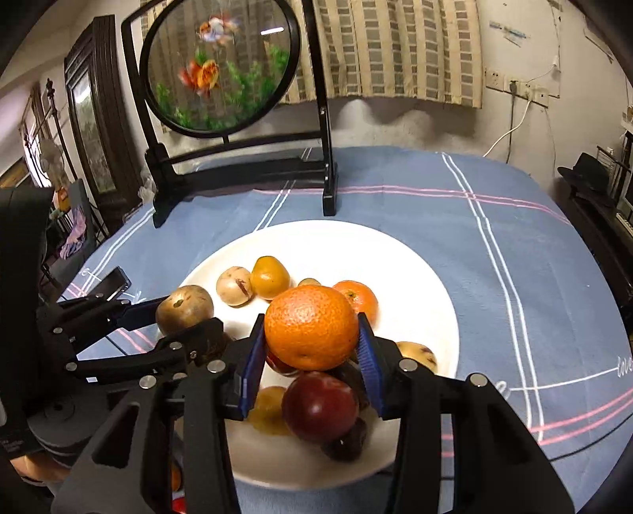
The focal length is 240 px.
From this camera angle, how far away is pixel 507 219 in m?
0.258

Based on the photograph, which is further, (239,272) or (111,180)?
(111,180)

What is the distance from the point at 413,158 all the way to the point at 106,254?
63.2 cm

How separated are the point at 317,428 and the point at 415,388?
0.213 ft

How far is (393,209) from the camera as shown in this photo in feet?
1.038

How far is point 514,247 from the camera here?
22.2 cm

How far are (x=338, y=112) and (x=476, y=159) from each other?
24.97 inches

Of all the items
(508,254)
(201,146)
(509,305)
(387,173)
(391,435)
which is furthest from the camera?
(201,146)

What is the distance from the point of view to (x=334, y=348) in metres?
0.093

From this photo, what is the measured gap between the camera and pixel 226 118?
335 mm

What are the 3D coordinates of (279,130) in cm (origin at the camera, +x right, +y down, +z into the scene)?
(-14.7, -55.8, 95.7)

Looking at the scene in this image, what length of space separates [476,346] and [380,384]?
0.152m

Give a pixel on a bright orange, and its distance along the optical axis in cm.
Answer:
[311,327], 9.2 cm

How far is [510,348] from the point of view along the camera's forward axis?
14.8 centimetres

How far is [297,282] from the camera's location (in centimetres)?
24.5

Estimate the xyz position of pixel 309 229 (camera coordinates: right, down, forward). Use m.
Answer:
(-0.004, -0.031, 0.269)

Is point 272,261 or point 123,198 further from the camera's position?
point 123,198

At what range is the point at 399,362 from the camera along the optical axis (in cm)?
7.6
